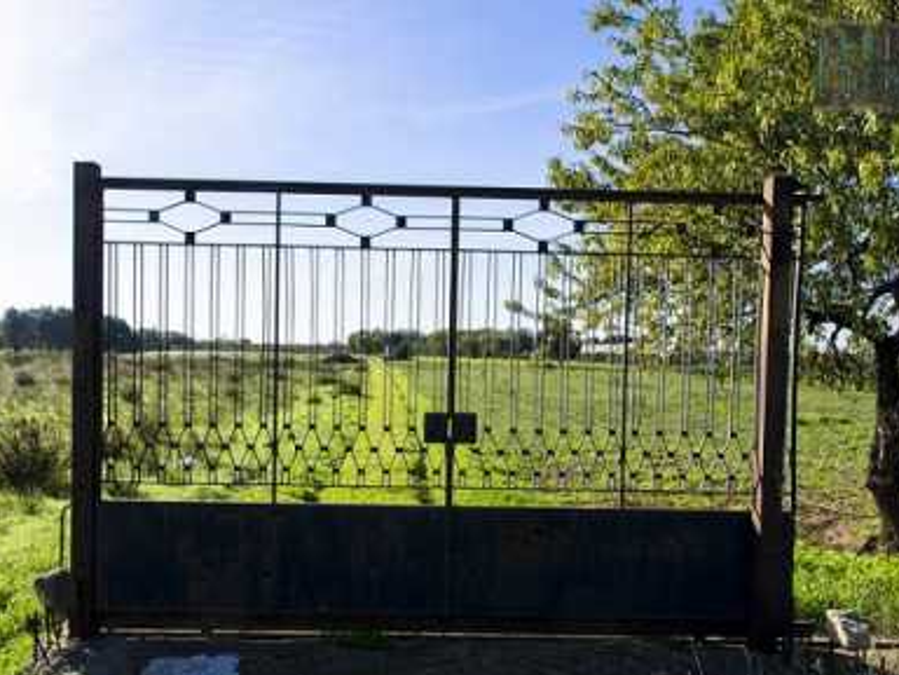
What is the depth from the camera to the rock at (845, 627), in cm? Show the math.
Opposite edges: (827, 627), (870, 627)
Real size across the line of sight ~ 25.8 cm
Size in pixels = 870 - 827 = 43 px
Focal length ~ 890 px
Depth = focal length * real size / size in pixels = 890 * 25.8 / 43 = 534.0 cm
